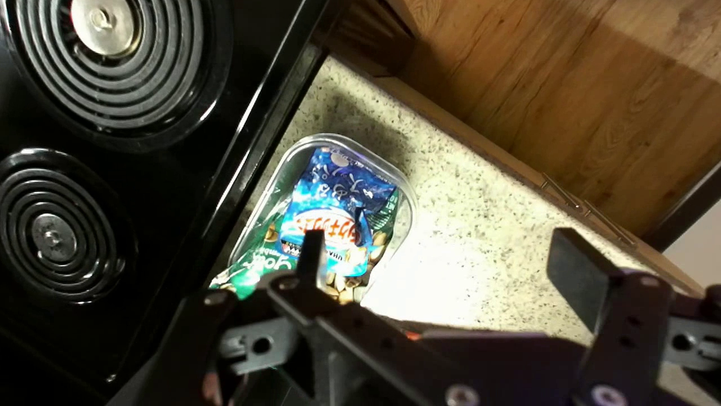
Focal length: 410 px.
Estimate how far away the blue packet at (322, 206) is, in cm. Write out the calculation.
True span ≈ 6.9 cm
Edges: (292, 195), (367, 223)
Span in the image = √((367 - 292)² + (223 - 195)²) = 80 px
Distance = focal length · true span / span in the image = 410 · 6.9 / 80 = 35.4 cm
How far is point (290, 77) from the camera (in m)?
0.36
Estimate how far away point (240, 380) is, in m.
0.11
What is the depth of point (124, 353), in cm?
47.6
